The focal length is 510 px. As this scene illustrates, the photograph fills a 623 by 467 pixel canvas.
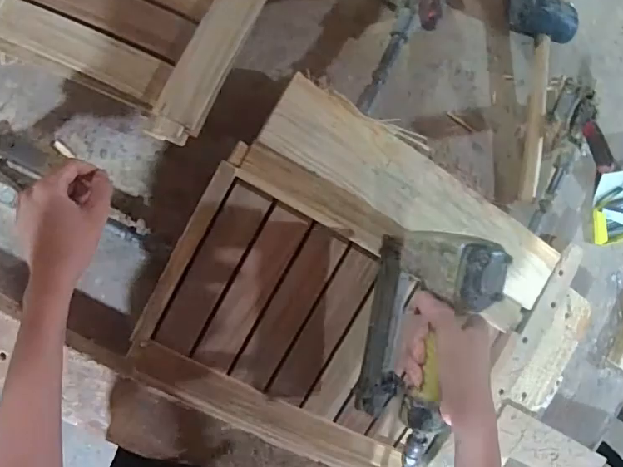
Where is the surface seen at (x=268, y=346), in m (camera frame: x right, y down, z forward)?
(-0.051, 0.134, 0.599)

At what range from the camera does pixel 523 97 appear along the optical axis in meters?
0.666

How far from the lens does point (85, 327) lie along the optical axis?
58.9 cm

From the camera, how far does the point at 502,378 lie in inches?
26.35

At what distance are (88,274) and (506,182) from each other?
0.559m

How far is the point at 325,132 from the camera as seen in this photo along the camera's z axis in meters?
0.565

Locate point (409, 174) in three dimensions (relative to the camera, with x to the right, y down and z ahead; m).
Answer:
(0.115, -0.070, 0.595)

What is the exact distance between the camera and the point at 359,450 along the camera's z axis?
0.634m

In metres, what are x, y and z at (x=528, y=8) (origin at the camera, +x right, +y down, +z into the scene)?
(0.290, -0.305, 0.595)

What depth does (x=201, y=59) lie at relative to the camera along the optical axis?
19.28 inches

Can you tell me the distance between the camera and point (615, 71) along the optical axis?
27.78 inches

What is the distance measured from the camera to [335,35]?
60.3cm

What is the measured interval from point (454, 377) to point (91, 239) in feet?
1.139

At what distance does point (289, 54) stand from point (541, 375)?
569mm

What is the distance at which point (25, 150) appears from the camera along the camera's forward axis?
0.535 metres
